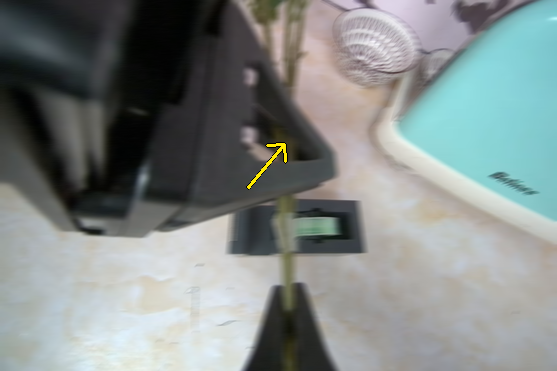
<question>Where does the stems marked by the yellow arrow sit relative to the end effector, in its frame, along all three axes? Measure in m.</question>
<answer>You'd move 0.003 m left, 0.056 m up and 0.035 m forward.</answer>
